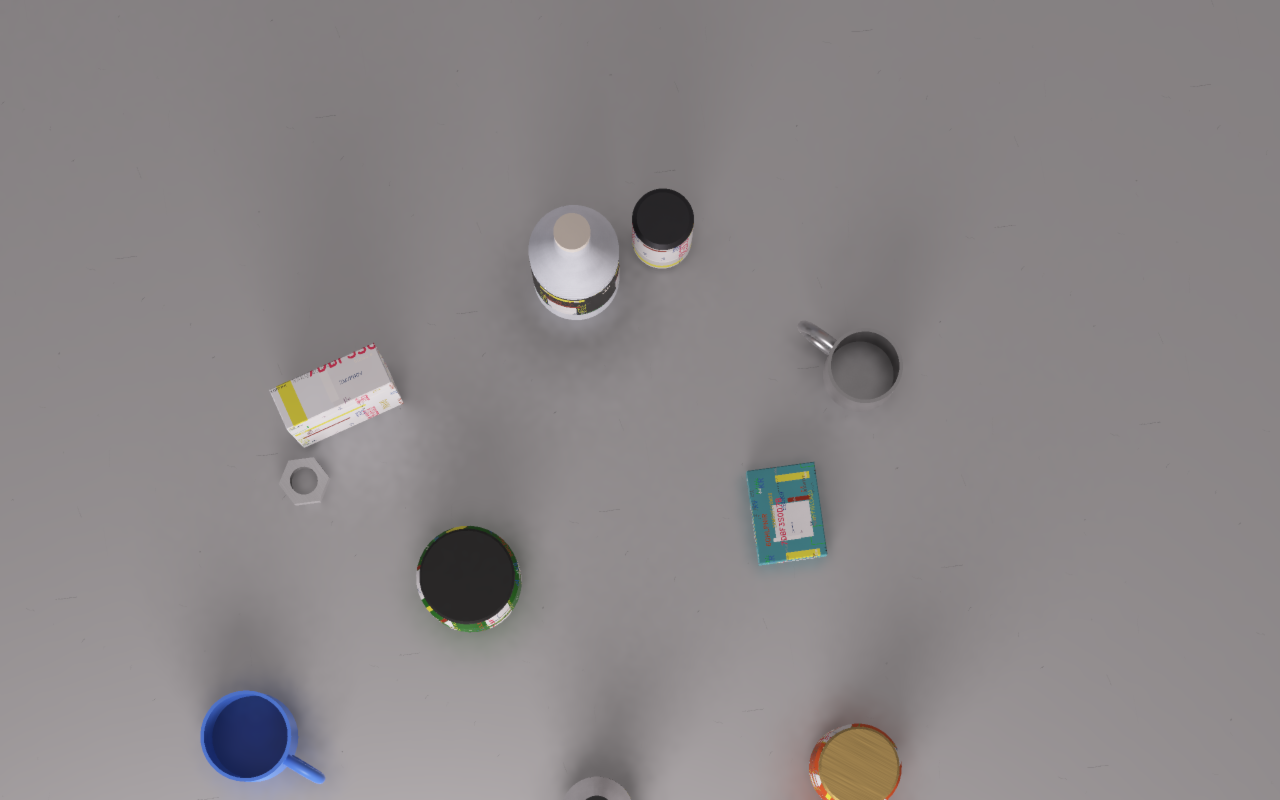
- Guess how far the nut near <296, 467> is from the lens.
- Approx. 3.60 m.
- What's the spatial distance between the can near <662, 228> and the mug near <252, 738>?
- Approx. 0.57 m.
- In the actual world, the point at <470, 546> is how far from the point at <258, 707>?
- Approx. 0.25 m.
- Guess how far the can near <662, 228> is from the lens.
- Approx. 3.50 m.
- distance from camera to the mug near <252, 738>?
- Approx. 3.59 m.
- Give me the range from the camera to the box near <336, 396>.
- Approx. 3.44 m.
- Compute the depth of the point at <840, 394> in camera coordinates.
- Approx. 3.55 m.
